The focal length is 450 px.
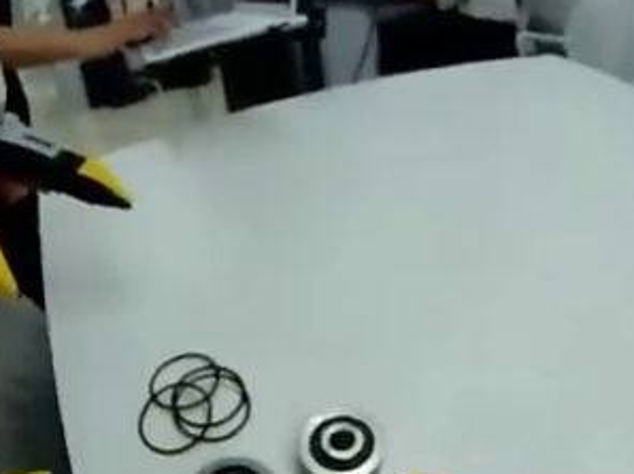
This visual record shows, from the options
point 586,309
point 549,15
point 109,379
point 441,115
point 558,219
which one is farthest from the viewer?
point 549,15

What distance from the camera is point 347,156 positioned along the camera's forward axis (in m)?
0.496

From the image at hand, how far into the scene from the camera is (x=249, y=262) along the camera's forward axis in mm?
345

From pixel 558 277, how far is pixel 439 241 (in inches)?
4.06

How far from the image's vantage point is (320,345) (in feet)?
0.893

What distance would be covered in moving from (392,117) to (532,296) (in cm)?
36.0

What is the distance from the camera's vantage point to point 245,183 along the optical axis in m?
0.452

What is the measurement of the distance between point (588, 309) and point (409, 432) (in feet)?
0.562

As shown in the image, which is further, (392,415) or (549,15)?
(549,15)

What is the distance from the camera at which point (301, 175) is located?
46.0cm

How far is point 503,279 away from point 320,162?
0.801 feet

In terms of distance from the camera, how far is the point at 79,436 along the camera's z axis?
212 millimetres

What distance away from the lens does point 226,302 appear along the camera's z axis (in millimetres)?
307

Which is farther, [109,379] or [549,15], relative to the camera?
[549,15]

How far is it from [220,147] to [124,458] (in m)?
0.405

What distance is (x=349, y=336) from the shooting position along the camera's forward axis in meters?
0.278

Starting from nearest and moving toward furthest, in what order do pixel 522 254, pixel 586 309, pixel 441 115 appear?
pixel 586 309 → pixel 522 254 → pixel 441 115

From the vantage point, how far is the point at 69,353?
26.6cm

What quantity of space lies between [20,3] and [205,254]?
5417mm

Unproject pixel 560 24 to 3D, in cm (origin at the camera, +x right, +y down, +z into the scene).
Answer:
(121.7, -100.7, 176.3)

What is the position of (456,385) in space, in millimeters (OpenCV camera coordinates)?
(83, 84, 242)

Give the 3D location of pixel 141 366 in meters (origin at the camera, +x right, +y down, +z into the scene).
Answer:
(-0.109, 0.082, 0.259)

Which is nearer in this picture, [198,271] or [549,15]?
[198,271]
